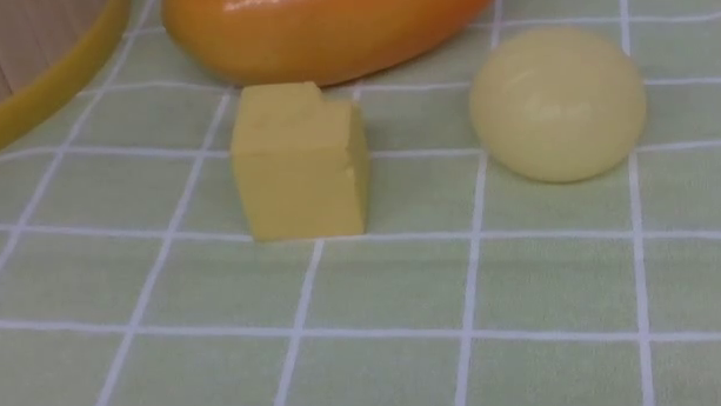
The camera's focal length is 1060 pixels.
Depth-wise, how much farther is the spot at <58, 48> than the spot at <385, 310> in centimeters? 9.5 cm
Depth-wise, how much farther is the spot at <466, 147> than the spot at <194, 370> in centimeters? 5.7 cm
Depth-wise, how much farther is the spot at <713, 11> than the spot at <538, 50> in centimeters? 6.7 cm
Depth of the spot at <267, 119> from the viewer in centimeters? 32.3 cm
